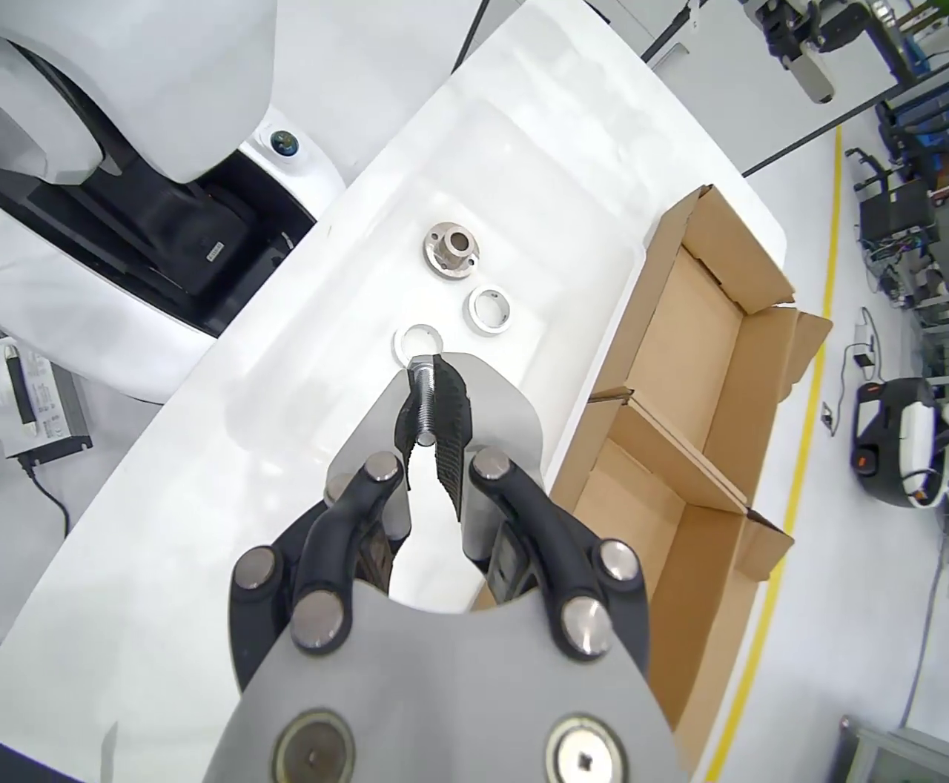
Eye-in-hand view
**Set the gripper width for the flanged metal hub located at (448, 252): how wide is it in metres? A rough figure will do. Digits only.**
0.05

